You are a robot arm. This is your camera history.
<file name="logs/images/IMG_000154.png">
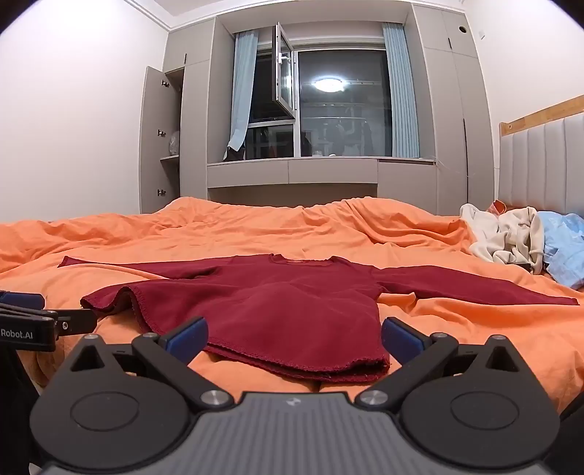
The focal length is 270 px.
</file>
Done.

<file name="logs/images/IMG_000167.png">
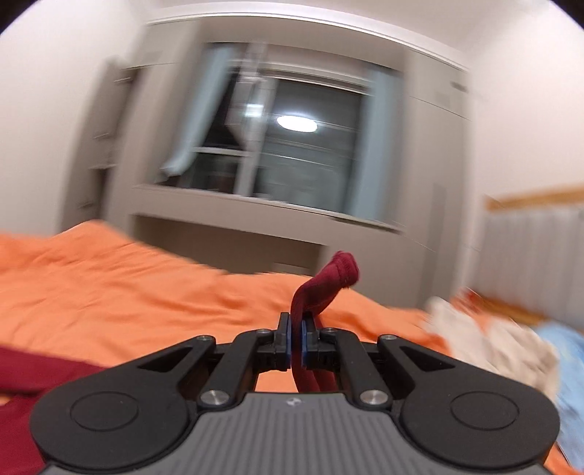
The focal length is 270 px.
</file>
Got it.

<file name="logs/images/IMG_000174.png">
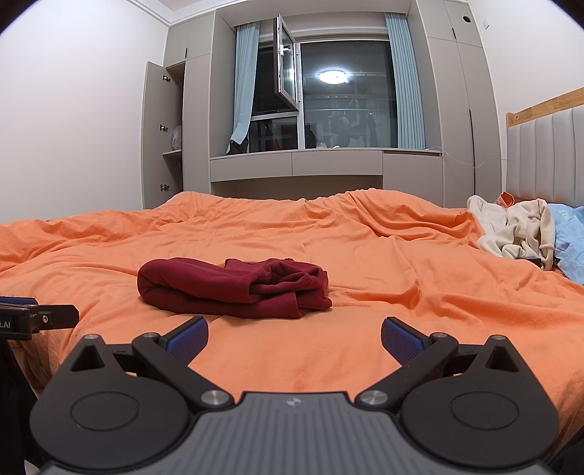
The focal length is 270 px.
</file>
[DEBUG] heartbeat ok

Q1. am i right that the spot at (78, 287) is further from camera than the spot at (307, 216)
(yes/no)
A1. No

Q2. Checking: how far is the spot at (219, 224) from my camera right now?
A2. 124 centimeters

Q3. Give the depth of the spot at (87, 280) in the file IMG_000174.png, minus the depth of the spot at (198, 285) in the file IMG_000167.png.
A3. -45 centimeters

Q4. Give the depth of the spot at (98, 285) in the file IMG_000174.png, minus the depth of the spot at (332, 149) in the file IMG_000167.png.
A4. -224 centimeters

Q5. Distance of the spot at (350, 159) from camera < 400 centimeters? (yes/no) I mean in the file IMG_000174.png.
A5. Yes

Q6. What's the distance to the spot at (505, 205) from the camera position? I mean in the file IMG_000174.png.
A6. 114 centimeters

